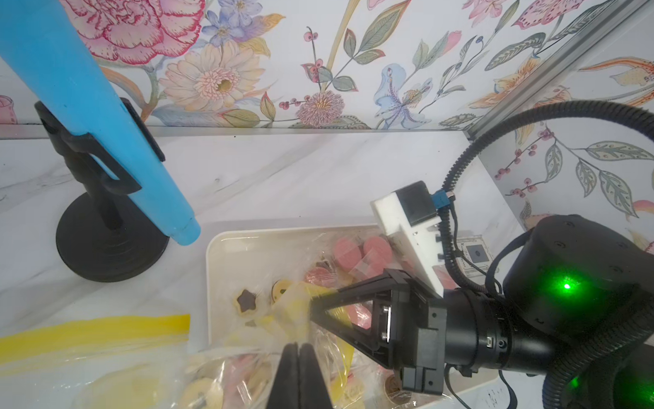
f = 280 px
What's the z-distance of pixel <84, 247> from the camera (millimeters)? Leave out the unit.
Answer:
272
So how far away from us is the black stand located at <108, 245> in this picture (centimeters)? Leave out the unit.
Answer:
28.2
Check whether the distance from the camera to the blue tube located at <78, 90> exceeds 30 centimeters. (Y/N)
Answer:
N
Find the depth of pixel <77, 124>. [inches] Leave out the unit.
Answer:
5.6
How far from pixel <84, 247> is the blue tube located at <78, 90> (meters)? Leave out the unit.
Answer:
0.212
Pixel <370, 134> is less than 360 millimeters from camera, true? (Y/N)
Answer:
N
